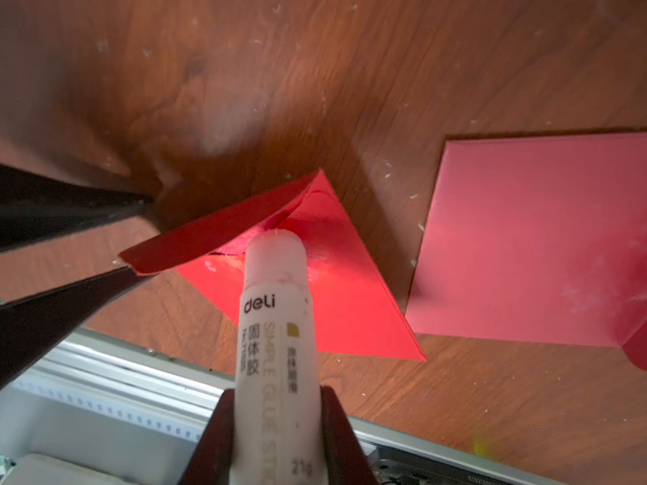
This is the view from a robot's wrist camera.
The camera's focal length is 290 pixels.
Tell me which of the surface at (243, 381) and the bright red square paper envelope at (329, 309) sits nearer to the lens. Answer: the surface at (243, 381)
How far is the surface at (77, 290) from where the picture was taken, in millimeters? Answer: 117 mm
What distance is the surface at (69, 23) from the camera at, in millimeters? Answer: 92 mm
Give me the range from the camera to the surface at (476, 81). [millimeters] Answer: 109 mm
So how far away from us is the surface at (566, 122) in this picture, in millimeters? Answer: 119 mm
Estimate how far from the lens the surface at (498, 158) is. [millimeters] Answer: 126 mm
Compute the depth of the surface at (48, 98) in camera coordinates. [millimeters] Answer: 106 mm
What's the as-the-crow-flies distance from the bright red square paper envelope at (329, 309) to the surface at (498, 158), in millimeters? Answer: 99 mm
